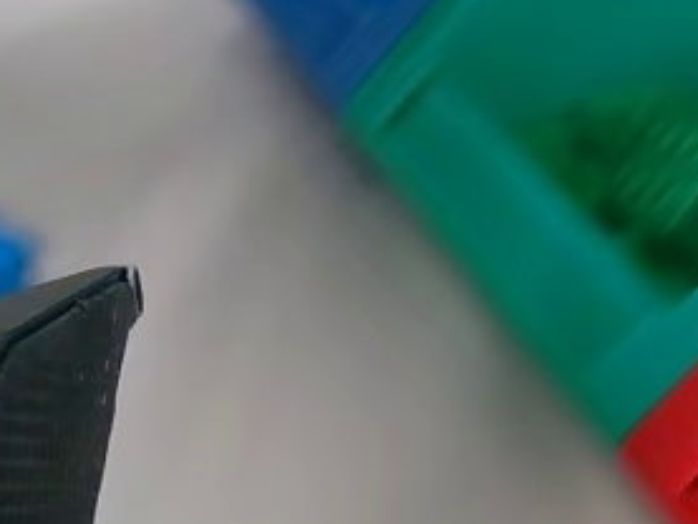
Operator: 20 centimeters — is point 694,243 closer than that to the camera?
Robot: no
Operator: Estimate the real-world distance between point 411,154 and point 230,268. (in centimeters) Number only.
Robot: 5.6
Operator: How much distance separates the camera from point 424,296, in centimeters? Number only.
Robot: 25.9
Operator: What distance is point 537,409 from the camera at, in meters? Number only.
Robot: 0.233
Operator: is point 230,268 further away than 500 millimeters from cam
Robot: no
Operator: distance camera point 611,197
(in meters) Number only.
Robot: 0.266
